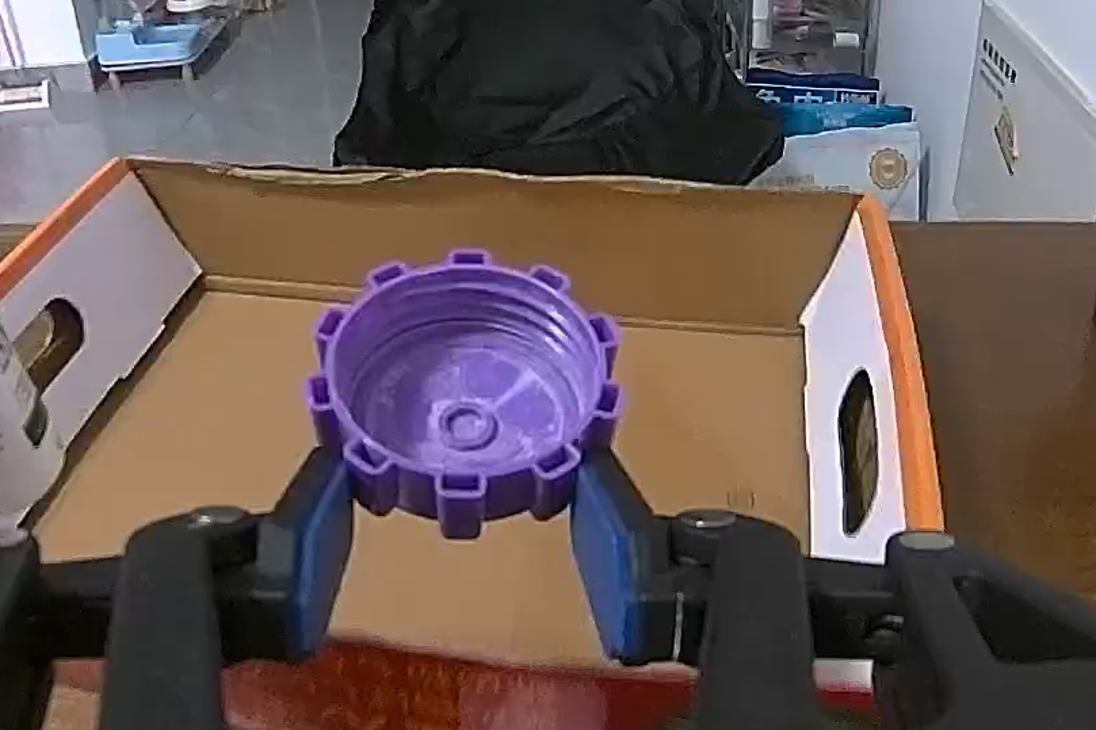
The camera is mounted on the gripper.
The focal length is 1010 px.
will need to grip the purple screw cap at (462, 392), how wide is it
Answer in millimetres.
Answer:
About 47mm.
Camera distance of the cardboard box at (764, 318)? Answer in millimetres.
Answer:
About 420mm.
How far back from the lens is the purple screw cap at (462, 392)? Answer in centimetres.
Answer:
About 16.7cm.
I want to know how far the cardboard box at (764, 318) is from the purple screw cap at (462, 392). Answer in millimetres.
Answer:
About 284mm.
